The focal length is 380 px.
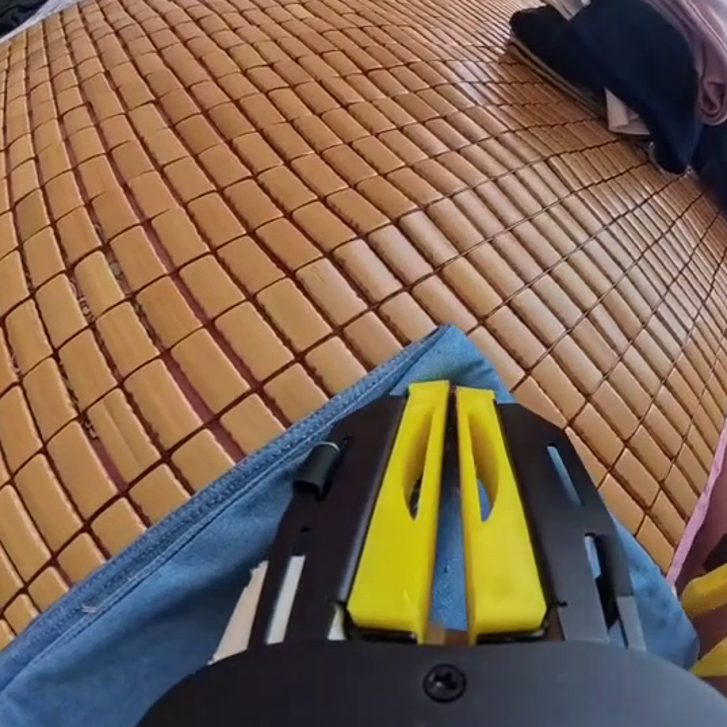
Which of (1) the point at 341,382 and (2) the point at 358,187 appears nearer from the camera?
(1) the point at 341,382

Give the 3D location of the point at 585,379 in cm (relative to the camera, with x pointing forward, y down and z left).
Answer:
(21.3, 0.9, -13.9)

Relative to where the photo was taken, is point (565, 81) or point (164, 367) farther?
point (565, 81)

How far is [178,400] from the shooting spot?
167 mm

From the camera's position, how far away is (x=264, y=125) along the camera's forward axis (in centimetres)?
24.4

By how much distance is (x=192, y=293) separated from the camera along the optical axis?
0.620 feet

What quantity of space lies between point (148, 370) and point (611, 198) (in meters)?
0.396

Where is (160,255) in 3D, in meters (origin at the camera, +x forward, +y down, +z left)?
(0.194, -0.058, 0.113)

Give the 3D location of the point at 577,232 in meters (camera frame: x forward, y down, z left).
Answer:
(0.264, -0.110, -0.166)

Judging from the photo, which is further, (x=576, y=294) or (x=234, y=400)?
(x=576, y=294)

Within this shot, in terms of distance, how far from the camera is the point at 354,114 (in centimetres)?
26.5

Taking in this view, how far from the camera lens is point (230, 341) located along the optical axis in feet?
0.597

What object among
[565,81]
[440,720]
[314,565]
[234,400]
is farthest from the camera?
[565,81]

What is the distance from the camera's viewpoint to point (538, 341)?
0.217m

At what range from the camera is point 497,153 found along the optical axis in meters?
0.280

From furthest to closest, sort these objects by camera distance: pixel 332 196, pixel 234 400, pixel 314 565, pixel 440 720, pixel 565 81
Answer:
pixel 565 81
pixel 332 196
pixel 234 400
pixel 314 565
pixel 440 720

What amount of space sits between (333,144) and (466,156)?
10.5 centimetres

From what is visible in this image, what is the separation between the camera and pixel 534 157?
0.948 ft

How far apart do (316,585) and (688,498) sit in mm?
273

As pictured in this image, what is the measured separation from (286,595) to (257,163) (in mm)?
243

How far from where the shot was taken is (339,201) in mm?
228

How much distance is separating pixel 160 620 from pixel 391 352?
0.526ft

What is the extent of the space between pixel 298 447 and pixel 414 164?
0.211m
